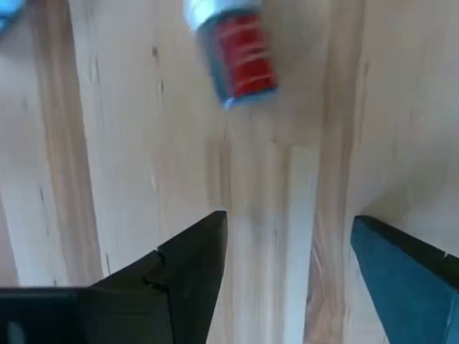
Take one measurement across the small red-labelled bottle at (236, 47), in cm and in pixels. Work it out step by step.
Actual size ~ 1.7 cm
Endpoints: (205, 54), (265, 41)
Size in pixels = sqrt((265 - 205)**2 + (54 - 41)**2) = 61 px
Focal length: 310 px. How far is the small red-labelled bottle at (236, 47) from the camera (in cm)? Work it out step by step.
Depth = focal length * actual size / size in pixels = 310 * 1.7 / 61 = 8.6 cm
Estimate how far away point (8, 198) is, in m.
0.122
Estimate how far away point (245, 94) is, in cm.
8.2
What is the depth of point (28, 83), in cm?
10.8
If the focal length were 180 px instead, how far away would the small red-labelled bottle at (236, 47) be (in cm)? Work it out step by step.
Depth = focal length * actual size / size in pixels = 180 * 1.7 / 61 = 5.0 cm
